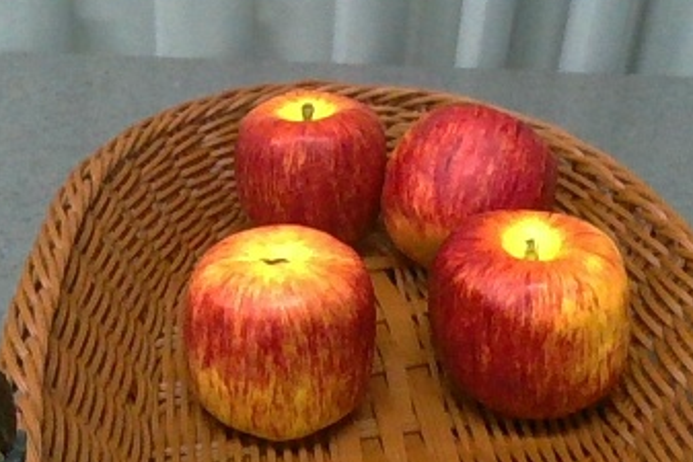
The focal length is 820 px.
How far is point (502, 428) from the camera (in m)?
0.287
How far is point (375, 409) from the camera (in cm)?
29.6
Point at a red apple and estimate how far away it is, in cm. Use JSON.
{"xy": [309, 146], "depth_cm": 33.7}
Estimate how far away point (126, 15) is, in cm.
68.0
